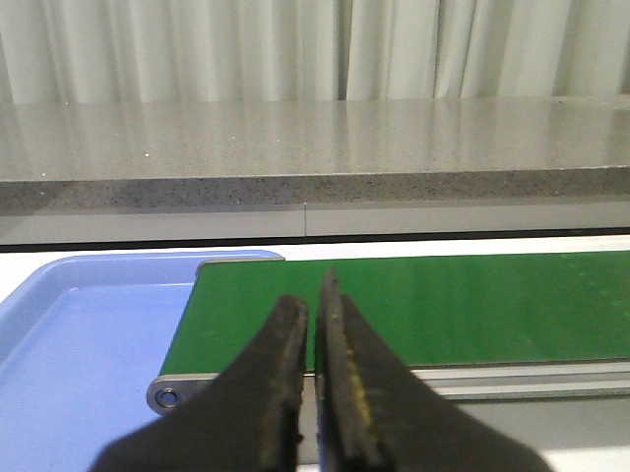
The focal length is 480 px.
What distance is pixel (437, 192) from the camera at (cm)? About 61.0 centimetres
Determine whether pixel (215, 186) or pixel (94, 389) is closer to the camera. Pixel (94, 389)
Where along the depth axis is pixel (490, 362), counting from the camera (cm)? About 30.6 centimetres
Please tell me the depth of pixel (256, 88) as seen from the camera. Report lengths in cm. About 119.3 centimetres
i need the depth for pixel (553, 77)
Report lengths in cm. About 117.9 centimetres
